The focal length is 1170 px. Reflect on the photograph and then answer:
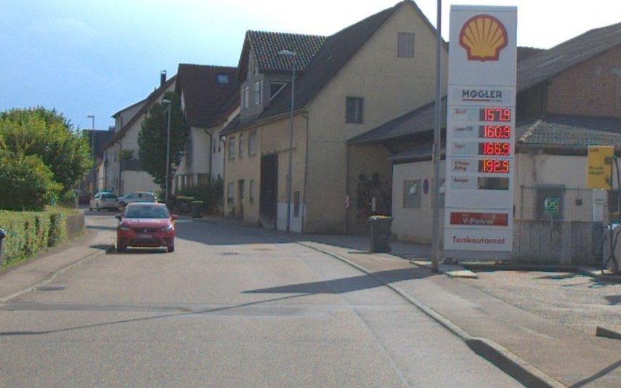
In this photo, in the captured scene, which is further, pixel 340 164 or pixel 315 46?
pixel 315 46

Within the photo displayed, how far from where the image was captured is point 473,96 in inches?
1147

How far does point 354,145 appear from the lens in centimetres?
5646

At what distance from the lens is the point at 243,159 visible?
70.8 meters

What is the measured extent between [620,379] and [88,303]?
11294 millimetres

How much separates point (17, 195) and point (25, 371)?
23.9m

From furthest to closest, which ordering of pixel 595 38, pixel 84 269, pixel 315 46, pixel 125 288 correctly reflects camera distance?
pixel 315 46, pixel 595 38, pixel 84 269, pixel 125 288

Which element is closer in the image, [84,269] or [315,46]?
[84,269]

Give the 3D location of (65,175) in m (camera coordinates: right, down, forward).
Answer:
(-7.62, -0.54, 36.64)

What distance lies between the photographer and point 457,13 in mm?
29215

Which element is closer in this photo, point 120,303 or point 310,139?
point 120,303

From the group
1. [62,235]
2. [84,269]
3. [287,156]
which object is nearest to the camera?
[84,269]

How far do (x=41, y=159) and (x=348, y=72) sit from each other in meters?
23.1

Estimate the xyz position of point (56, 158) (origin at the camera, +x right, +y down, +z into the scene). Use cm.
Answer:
(-790, -104, 3672)

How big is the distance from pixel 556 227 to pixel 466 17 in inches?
220

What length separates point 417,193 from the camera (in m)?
44.3

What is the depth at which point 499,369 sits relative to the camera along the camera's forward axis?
11071mm

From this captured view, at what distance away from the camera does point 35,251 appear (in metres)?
28.5

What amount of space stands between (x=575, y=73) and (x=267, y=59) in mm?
24957

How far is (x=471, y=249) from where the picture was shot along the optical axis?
2912cm

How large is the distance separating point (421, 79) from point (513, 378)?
47994 mm

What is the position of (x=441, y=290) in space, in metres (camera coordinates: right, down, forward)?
(2.34, 1.63, 20.79)

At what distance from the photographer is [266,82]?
216 feet
